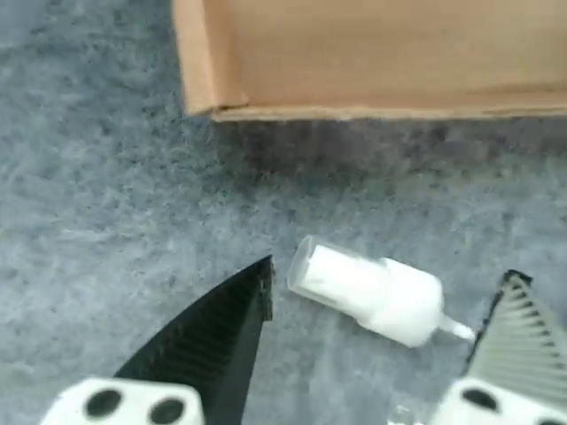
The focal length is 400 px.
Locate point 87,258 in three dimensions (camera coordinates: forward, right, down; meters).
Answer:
(0.125, -0.061, 0.014)

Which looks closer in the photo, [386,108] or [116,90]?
[386,108]

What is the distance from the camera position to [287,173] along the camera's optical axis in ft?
0.403

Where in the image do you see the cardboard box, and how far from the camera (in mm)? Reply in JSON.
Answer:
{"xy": [355, 53], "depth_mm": 116}

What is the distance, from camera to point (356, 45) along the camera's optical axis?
0.115m

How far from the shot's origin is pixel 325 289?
0.120 metres

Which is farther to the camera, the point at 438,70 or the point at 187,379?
the point at 438,70

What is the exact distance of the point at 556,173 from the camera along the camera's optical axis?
5.03 inches

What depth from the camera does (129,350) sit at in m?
0.133

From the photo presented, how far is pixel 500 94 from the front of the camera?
0.392 ft

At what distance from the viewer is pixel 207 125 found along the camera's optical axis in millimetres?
118

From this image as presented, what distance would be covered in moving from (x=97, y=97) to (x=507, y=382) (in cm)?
12.2

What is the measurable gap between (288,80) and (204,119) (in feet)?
0.089

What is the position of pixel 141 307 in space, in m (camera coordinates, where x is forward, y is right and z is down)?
(0.130, -0.046, 0.031)

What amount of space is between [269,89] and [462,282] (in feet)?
0.293

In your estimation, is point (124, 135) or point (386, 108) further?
point (124, 135)

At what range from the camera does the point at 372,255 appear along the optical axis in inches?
5.13

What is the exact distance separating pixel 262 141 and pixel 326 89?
2.4 cm
